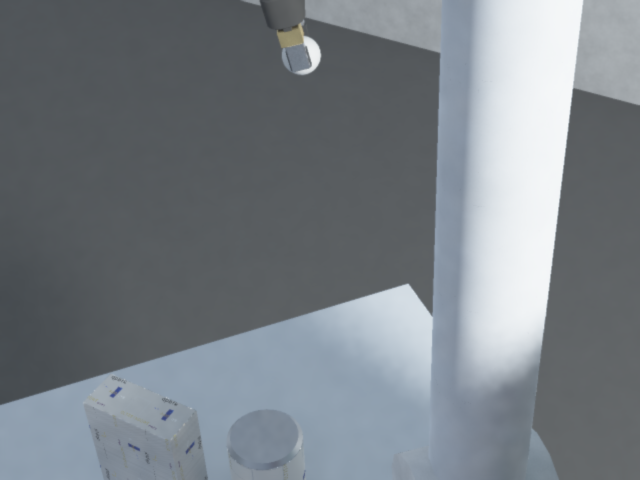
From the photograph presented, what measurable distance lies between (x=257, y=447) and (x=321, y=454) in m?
0.147

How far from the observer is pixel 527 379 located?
67.2cm

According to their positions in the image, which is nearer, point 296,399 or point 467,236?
point 467,236

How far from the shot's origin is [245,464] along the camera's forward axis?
0.919 metres

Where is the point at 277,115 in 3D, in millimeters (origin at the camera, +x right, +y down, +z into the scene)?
(-139, -407, 3204)

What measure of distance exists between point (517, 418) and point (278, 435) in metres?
0.315

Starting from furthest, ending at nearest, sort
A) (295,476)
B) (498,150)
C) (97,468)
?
1. (97,468)
2. (295,476)
3. (498,150)

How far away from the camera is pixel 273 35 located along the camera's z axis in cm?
364.6

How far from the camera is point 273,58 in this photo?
3.507 m

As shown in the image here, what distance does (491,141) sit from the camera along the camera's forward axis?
55.3 centimetres

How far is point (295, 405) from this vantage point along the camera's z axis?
1116 mm

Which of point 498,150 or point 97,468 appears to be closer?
point 498,150

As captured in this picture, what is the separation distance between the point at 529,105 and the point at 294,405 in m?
0.651

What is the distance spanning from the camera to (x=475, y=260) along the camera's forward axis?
1.988ft

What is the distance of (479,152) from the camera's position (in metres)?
0.561

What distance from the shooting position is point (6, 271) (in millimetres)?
2630

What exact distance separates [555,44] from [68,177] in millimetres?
2602

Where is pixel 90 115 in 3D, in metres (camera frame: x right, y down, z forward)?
(-0.760, -0.412, 3.243)

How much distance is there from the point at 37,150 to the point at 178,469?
238.7 cm

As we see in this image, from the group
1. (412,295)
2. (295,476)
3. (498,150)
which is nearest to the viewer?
(498,150)

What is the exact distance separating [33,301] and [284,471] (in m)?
1.756

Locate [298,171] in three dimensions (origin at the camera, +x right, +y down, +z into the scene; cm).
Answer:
(-6.5, -20.6, 295.1)
